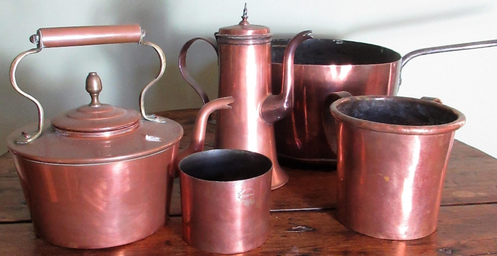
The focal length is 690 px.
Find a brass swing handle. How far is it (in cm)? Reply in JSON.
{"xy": [80, 40], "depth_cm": 92.1}
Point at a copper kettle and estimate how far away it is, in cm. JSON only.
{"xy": [99, 156], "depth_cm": 86.3}
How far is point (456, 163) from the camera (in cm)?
122.5
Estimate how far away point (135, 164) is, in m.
0.889
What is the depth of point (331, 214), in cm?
101.4
